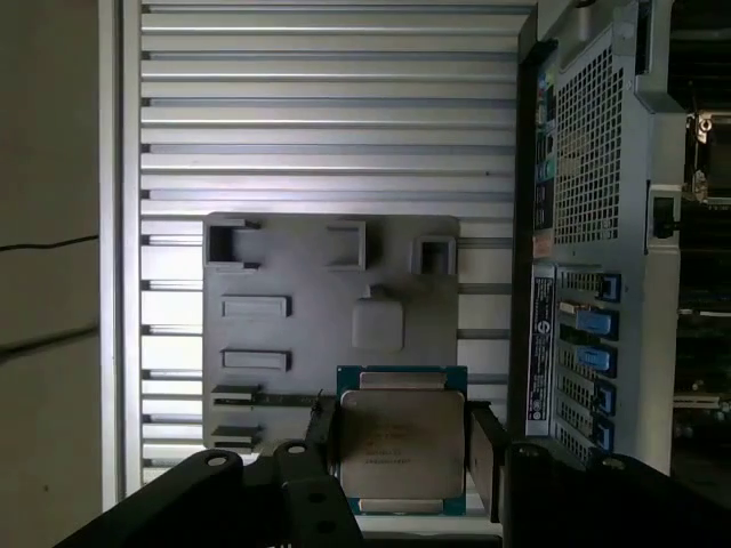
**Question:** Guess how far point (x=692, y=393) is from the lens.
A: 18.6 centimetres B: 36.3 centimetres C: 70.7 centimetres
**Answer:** B: 36.3 centimetres

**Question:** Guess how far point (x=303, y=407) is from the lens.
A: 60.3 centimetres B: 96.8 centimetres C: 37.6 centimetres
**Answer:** C: 37.6 centimetres

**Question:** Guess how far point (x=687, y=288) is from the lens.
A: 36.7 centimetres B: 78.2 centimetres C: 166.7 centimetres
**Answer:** A: 36.7 centimetres

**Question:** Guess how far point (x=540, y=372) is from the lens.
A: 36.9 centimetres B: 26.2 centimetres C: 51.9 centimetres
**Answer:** A: 36.9 centimetres

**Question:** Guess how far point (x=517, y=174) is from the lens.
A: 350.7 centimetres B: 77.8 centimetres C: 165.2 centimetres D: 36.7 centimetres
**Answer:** D: 36.7 centimetres

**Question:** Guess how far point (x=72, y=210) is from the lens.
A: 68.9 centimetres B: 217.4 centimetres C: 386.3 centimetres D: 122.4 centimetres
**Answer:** D: 122.4 centimetres

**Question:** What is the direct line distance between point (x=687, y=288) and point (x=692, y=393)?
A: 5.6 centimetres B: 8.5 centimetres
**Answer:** B: 8.5 centimetres

